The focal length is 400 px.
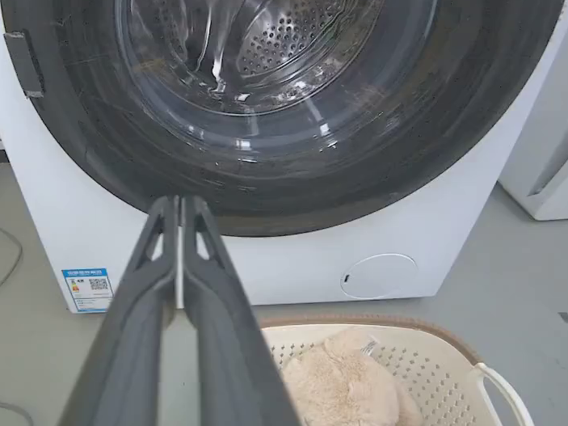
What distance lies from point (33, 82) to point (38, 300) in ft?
1.65

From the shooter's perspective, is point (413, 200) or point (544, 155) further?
point (544, 155)

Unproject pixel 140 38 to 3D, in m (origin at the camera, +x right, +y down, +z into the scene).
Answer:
(-0.147, -0.184, 0.383)

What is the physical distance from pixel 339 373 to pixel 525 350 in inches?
14.81

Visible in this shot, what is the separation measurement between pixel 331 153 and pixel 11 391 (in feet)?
1.93

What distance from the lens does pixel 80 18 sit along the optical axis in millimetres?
324

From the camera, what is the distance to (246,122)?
0.48 metres

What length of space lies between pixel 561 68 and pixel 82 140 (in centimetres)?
85.3

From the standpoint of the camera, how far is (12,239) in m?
0.77

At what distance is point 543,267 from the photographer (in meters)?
0.86

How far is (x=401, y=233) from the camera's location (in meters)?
0.61

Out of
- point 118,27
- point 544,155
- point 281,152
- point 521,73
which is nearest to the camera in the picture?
point 118,27

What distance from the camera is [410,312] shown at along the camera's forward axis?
0.75 metres

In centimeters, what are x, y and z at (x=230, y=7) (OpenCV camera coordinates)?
(-5.4, -21.6, 40.0)

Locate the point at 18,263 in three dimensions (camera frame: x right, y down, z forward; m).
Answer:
(-0.541, 0.109, 0.728)

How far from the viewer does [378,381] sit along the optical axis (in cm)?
51.5

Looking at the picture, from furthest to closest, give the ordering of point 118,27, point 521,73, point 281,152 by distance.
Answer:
point 281,152
point 521,73
point 118,27

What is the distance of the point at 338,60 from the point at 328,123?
2.85 inches

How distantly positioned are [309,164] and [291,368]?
255 mm

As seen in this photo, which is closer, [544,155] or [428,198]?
[428,198]

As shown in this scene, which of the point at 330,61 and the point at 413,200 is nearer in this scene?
the point at 330,61

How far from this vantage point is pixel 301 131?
49.6 centimetres

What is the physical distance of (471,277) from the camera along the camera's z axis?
0.82 meters
